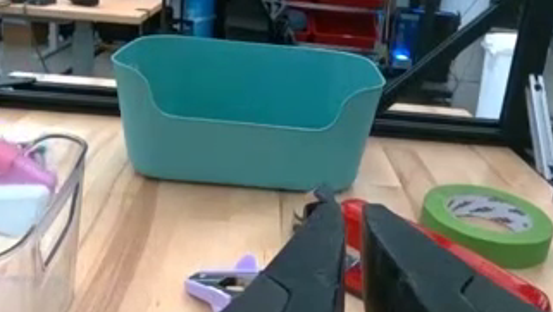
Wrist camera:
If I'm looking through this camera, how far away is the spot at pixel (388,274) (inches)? Roughly 3.3 in.
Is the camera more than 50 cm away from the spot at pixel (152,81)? yes
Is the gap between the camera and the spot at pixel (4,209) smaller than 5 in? no
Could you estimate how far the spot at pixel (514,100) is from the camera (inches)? 29.5 in, roughly.
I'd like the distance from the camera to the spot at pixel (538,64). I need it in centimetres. The depth is 72.1 cm.
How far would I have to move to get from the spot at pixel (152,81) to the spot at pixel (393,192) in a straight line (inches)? Roughly 12.3 in.
